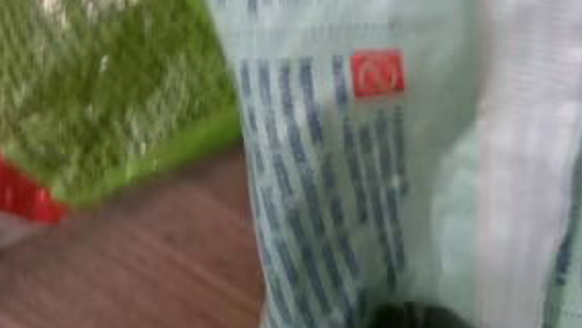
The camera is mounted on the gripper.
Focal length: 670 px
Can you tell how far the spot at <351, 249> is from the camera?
10.1 cm
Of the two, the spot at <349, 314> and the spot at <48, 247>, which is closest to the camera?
the spot at <349, 314>
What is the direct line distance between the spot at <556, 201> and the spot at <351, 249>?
3.1 cm
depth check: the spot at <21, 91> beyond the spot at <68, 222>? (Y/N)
N
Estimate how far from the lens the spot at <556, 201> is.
9.1 cm
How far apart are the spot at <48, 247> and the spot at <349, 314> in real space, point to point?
6.3 cm
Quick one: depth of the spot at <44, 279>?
14.0 cm
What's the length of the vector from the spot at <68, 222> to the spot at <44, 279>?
1.4 cm
